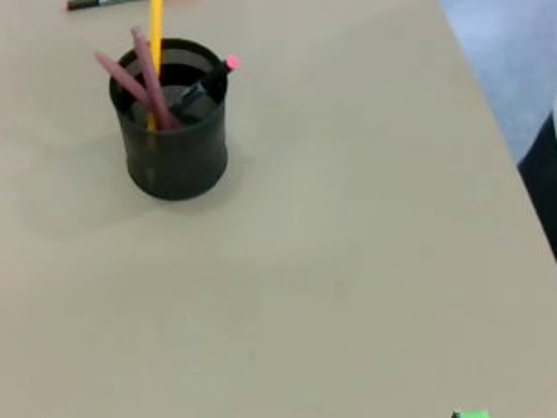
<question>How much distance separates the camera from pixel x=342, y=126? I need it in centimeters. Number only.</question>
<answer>56.0</answer>
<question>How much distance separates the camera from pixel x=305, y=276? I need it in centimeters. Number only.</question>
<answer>49.7</answer>
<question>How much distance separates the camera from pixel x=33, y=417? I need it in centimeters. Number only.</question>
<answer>43.2</answer>
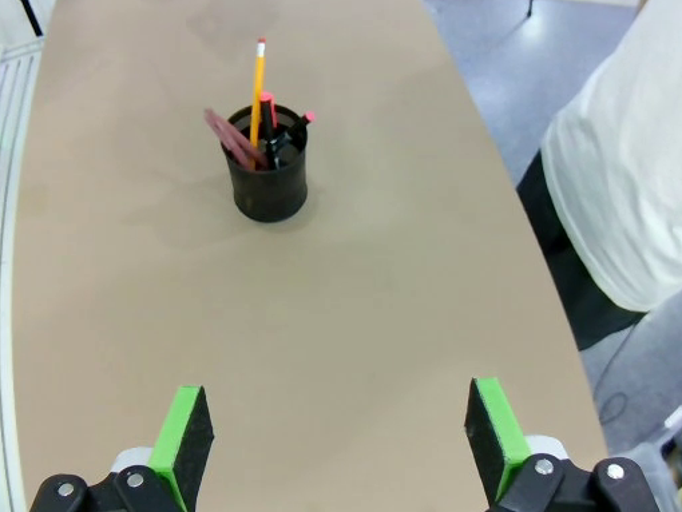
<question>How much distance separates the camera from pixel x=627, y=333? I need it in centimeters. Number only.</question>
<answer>148.6</answer>
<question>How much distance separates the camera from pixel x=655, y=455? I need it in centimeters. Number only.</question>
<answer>113.4</answer>
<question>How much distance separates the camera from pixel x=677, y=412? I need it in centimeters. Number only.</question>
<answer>128.1</answer>
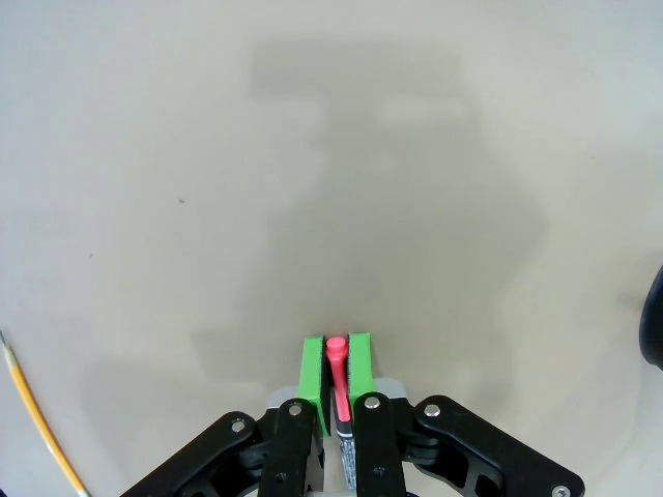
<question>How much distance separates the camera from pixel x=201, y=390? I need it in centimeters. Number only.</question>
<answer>16.9</answer>
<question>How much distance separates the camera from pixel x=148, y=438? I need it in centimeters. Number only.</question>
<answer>18.3</answer>
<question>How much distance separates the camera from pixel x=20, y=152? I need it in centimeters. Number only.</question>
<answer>13.4</answer>
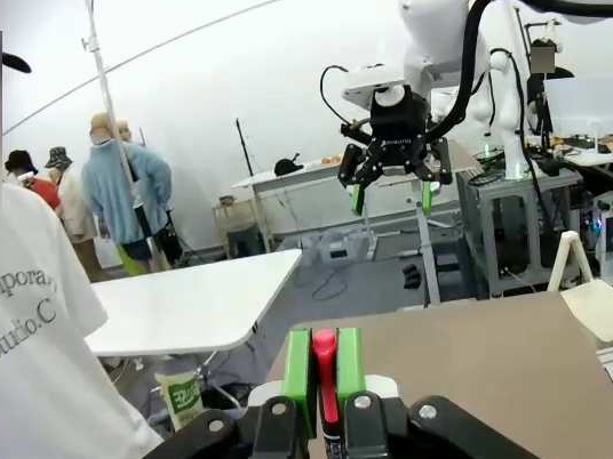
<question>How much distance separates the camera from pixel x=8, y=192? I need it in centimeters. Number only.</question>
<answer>52.5</answer>
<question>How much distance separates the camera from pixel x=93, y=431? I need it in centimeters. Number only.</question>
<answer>51.5</answer>
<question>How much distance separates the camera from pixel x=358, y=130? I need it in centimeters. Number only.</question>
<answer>63.2</answer>
